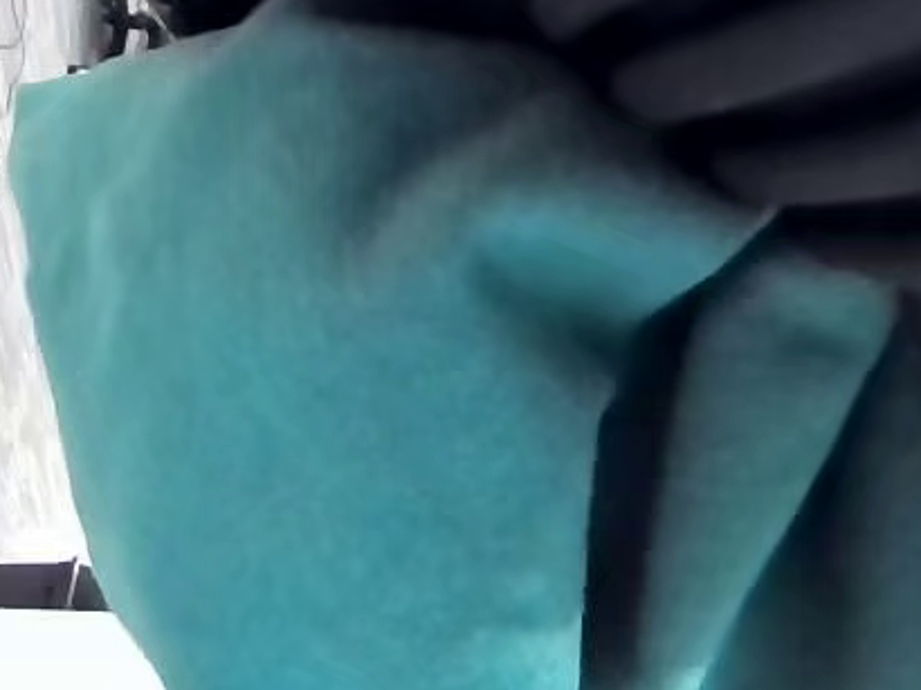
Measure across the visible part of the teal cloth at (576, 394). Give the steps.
Real span ≈ 9.8 cm
Edge pixels: (75, 487), (896, 335)
Span in the image = √((896 − 75)² + (487 − 335)²) = 835 px
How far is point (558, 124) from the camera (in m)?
0.06
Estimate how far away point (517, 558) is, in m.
0.07
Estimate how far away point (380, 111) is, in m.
0.06
